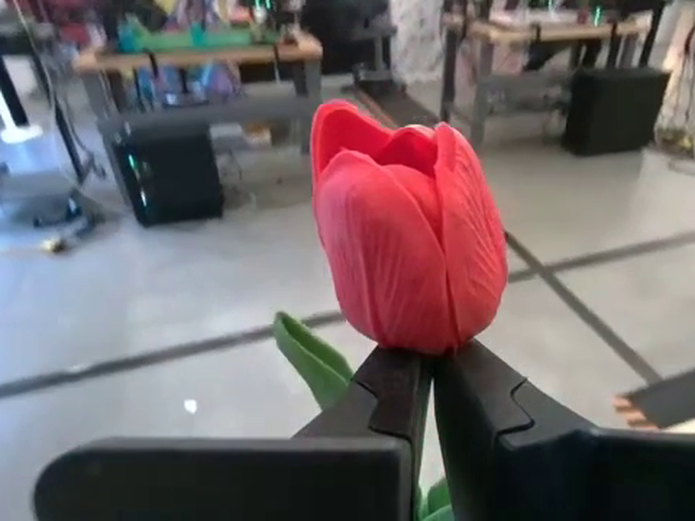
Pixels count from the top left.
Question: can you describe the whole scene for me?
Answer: a black gripper is holding a red tulip, which looks artificial, with some green leaves showing near the jaws. behind it is a room with a pale grey floor crossed by dark lines. there are wooden-topped desks with clutter on them and black boxy things on the floor nearby.

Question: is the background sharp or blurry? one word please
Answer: blurry

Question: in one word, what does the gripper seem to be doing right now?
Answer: holding

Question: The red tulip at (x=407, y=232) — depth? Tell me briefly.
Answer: Seen from the camera, the red tulip at (x=407, y=232) lies at a depth of 0.08 m.

